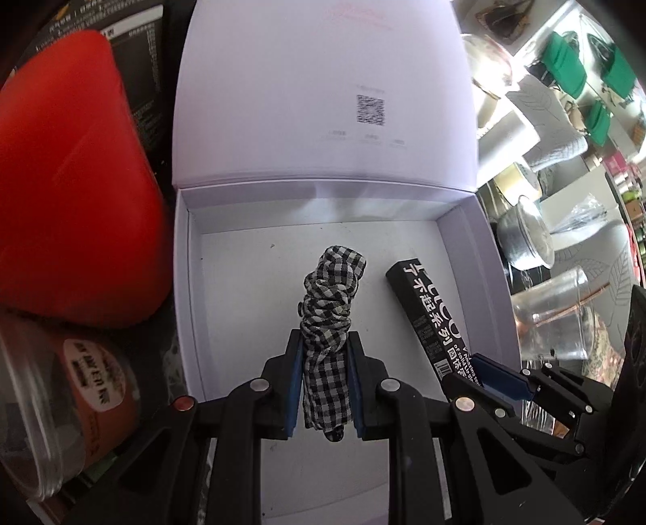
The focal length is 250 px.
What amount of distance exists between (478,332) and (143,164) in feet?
0.864

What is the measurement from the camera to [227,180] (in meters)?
0.114

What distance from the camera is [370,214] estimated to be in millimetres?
186

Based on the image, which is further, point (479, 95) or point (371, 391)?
point (479, 95)

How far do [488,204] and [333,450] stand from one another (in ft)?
1.116

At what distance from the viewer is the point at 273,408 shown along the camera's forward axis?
0.232ft

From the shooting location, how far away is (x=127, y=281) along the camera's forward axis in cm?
8.8

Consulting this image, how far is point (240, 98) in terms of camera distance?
101mm

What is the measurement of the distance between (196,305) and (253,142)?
9.0 centimetres

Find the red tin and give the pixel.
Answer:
(73,182)

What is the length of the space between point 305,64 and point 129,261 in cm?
13.7

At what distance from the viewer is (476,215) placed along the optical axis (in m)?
0.179

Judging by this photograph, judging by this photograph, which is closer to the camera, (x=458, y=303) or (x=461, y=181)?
(x=461, y=181)

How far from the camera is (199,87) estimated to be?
90mm

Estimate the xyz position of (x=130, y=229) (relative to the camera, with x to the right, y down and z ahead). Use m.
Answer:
(-0.079, -0.018, 0.078)

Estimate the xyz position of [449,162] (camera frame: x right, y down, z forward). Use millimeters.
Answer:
(96, -83, 155)

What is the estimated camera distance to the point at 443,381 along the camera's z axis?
136 mm

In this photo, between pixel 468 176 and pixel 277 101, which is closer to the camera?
pixel 277 101
